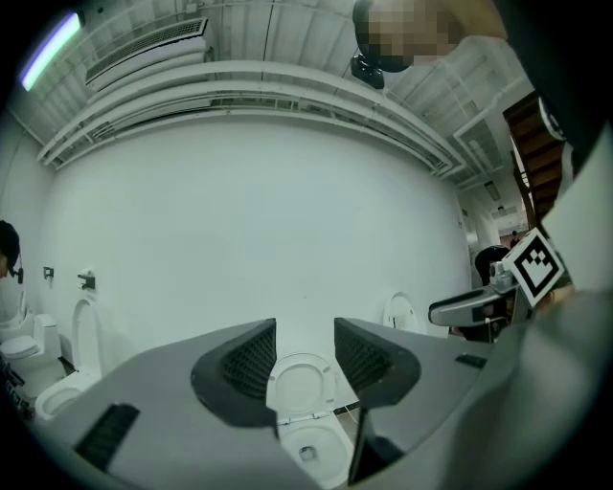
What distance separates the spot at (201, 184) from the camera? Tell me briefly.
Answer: In this image, the depth of the spot at (201, 184) is roughly 87.1 cm.
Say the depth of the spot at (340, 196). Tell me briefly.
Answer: The camera sees the spot at (340, 196) at a depth of 113.5 cm.
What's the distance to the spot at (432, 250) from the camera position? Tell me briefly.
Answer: The distance from the camera to the spot at (432, 250) is 134.2 cm.
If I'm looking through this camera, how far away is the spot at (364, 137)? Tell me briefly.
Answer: The spot at (364, 137) is at a depth of 145.0 cm.
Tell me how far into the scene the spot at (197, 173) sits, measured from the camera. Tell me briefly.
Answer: Relative to the camera, the spot at (197, 173) sits at a depth of 87.7 cm.
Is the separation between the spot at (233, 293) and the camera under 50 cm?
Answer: No.
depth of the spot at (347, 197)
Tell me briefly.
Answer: Looking through the camera, the spot at (347, 197) is about 115.2 cm away.
